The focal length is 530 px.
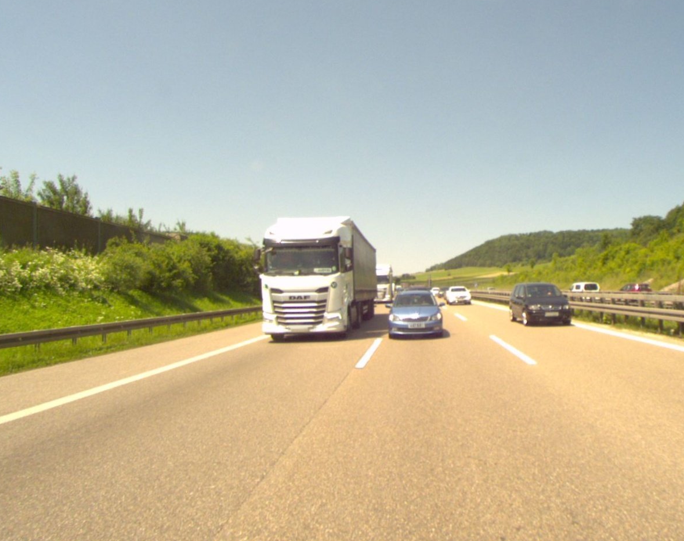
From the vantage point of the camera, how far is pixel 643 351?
1140 cm

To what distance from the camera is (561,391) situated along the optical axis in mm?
7705

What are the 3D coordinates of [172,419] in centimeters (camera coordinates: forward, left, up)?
(737, 218, -200)

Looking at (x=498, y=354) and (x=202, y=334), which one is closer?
(x=498, y=354)

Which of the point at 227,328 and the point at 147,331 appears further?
the point at 227,328

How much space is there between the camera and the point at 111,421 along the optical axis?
7.46m

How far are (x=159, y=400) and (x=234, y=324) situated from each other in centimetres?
1639

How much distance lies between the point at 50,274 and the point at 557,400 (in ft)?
64.4

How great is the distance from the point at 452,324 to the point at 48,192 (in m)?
24.5

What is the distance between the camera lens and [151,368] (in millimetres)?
12471

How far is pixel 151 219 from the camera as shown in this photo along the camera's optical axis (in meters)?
40.6

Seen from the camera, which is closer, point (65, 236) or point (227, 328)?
point (227, 328)

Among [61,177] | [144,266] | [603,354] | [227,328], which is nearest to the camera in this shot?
[603,354]

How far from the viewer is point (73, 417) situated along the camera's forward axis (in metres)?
7.84

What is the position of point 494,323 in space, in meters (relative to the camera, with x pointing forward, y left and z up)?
(21.66, -6.60, -2.28)

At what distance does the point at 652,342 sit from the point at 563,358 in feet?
12.9

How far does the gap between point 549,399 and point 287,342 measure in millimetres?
10998

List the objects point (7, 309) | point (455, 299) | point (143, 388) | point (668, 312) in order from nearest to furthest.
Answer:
point (143, 388)
point (668, 312)
point (7, 309)
point (455, 299)

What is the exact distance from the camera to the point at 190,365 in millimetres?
12748

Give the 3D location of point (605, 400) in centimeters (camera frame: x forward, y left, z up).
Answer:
(694, -378, -184)

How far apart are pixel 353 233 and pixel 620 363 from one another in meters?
10.8

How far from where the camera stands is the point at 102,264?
2716 cm

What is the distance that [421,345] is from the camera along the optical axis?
1494 cm
